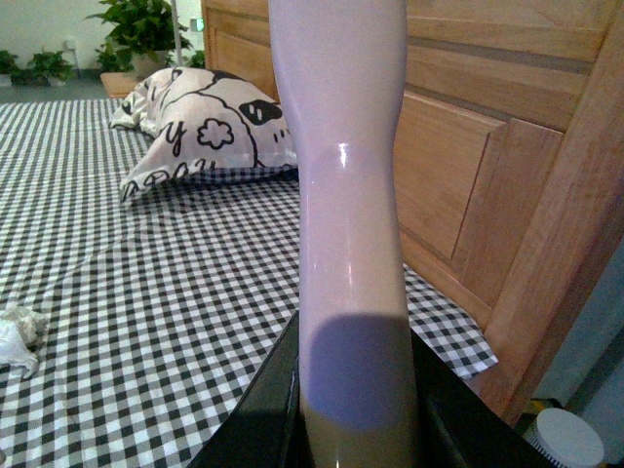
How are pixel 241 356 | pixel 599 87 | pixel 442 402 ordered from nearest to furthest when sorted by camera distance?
pixel 442 402
pixel 599 87
pixel 241 356

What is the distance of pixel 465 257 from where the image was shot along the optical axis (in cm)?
50.4

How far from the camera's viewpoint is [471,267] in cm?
49.8

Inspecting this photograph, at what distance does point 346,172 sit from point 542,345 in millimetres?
437

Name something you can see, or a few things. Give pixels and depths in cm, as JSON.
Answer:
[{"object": "pale handle", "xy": [346, 195], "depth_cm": 8.5}]

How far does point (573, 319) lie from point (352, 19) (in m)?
0.448

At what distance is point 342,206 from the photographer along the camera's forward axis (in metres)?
0.084

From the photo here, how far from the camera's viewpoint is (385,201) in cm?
8.7

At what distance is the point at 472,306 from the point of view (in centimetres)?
50.5

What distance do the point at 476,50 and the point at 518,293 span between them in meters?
0.283

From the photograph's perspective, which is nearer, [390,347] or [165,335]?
[390,347]

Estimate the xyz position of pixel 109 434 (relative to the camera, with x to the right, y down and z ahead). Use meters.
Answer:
(-0.180, 0.174, 0.343)

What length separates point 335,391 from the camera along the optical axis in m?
0.070

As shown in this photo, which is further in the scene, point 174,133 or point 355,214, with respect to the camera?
point 174,133

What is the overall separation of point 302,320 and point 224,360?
1.205ft

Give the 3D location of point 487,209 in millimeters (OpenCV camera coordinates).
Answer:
(210, -36, 464)

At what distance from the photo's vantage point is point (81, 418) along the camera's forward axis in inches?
13.88

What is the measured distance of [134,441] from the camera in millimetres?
338
